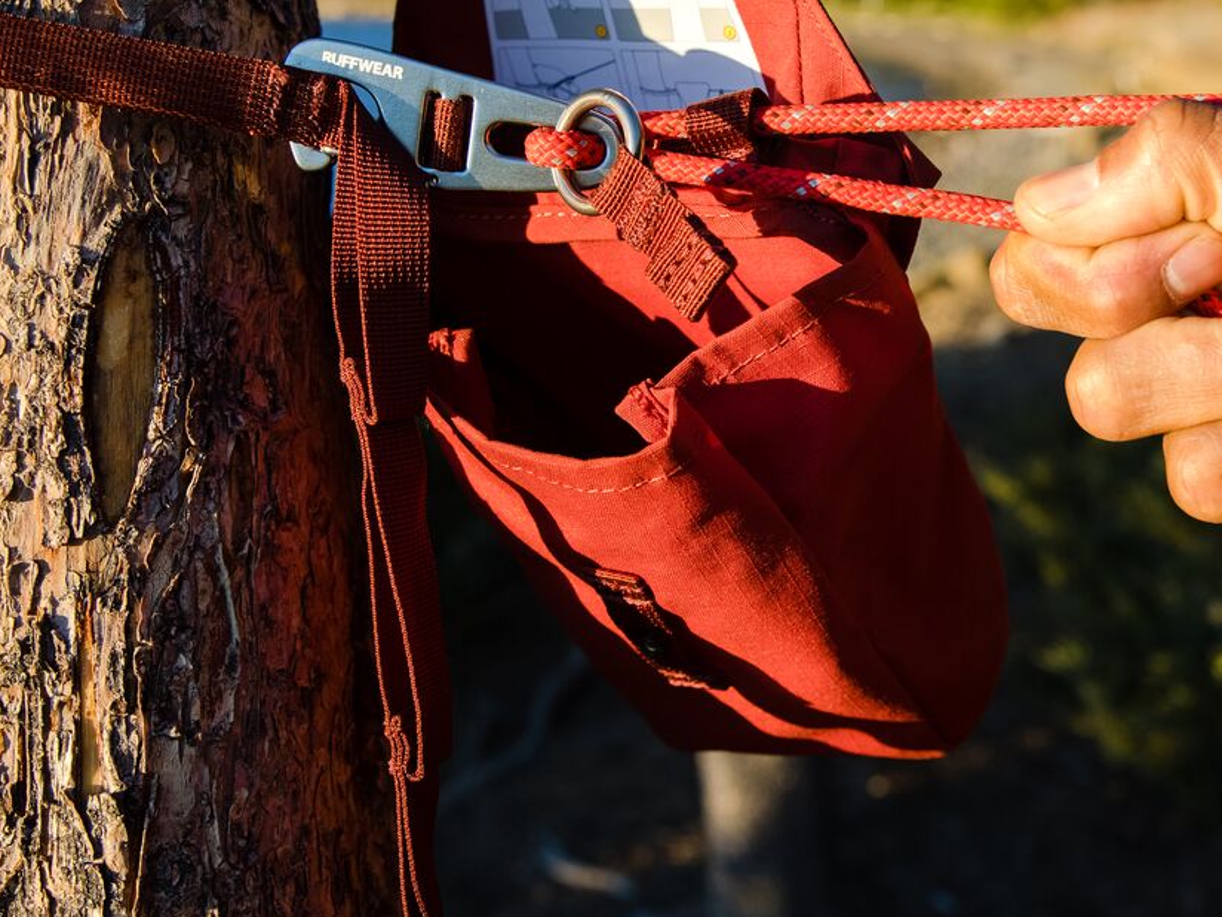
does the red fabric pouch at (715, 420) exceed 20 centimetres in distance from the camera Yes.
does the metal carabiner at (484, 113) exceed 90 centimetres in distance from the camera No.
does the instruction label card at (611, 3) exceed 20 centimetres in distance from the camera Yes.
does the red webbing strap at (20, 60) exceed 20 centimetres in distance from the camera Yes.
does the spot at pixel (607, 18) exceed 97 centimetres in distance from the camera No.
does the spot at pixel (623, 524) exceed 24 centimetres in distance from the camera Yes.
